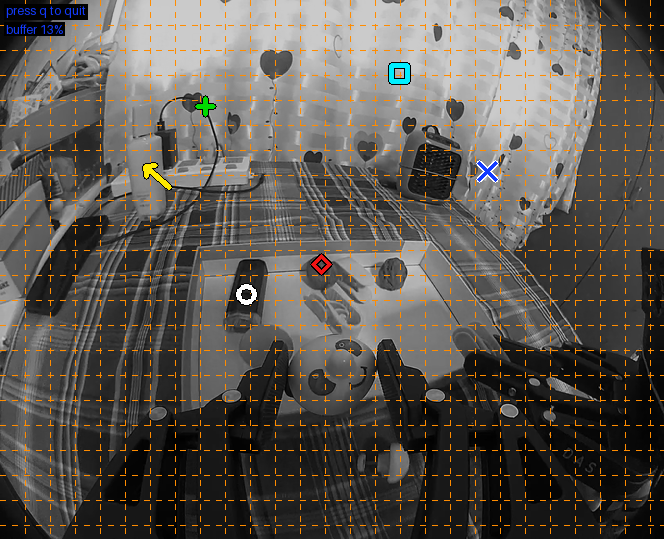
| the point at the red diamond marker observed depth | 0.22 meters |
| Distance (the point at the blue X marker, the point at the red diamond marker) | 0.70 meters |
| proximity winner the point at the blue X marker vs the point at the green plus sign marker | the point at the green plus sign marker |
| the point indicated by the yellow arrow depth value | 0.22 meters |
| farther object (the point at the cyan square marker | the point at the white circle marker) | the point at the cyan square marker |
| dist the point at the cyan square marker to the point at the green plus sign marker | 0.42 meters |
